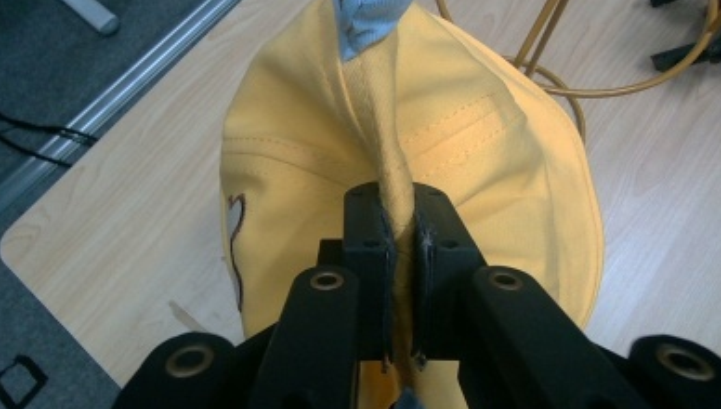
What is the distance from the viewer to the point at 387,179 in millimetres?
97

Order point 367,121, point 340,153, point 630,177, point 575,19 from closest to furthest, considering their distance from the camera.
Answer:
point 367,121
point 340,153
point 630,177
point 575,19

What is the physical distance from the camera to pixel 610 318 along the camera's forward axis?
1.152 ft

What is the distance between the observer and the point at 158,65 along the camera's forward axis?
3.884ft

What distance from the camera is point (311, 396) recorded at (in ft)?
0.16

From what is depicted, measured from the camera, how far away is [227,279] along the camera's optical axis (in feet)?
1.25

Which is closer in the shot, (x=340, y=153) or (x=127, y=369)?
(x=340, y=153)

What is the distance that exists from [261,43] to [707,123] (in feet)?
1.54

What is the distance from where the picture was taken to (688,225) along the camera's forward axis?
1.218 ft

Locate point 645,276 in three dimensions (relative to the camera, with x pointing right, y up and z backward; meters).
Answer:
(0.254, -0.064, -0.360)

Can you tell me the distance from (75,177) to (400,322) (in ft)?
1.50

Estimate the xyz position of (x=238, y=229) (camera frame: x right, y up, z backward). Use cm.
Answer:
(-4.4, -0.9, -14.4)

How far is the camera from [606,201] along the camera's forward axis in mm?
382

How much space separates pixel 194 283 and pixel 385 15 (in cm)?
34.7

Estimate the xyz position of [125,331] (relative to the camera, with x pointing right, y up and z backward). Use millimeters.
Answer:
(-220, -119, -372)

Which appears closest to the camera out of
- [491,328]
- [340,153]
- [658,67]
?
[491,328]

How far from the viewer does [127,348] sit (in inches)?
14.46

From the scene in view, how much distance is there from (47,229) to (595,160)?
55.5 centimetres

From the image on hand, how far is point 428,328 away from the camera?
0.272 ft

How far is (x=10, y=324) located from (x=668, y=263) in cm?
131.6

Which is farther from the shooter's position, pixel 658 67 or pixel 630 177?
pixel 658 67

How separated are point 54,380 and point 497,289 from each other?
1.20 meters

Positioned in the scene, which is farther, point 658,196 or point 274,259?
point 658,196
